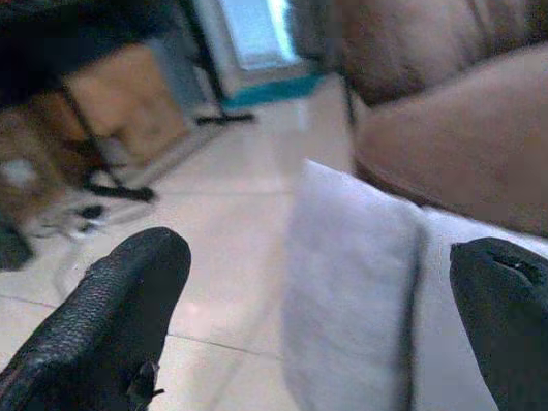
the point at (345, 241) distance from lens: 0.48 metres.
depth at the point at (415, 402): 0.45 metres.
depth at the point at (170, 242): 0.09 metres.
the point at (459, 269) depth from viewpoint: 0.10 metres.
far object the point at (498, 102) vs the point at (435, 283): The point at (498, 102).
the point at (154, 247) z-depth: 0.08 metres.
est. distance the point at (345, 241) to the point at (498, 102): 0.25 metres.
